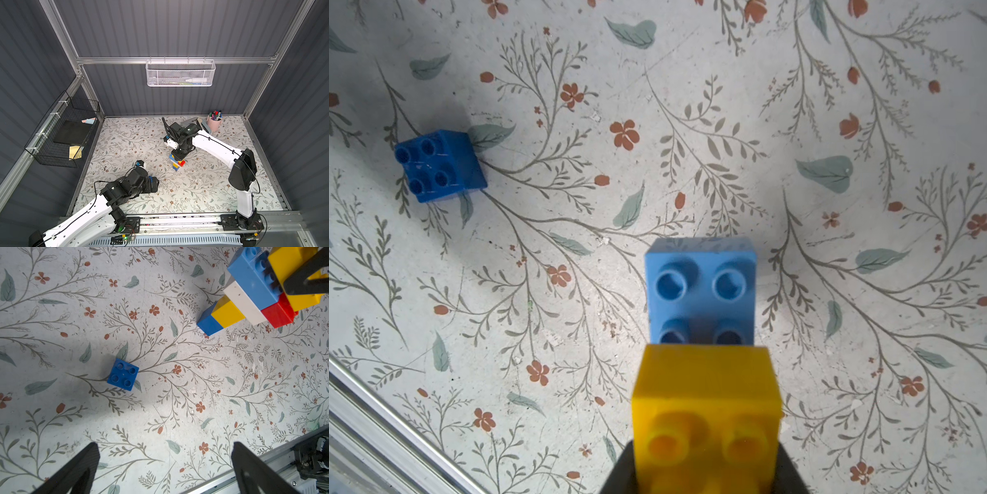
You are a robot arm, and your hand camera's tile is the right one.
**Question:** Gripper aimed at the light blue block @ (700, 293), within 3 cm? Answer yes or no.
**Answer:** No.

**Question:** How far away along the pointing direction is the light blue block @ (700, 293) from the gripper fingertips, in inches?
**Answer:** 0.6 in.

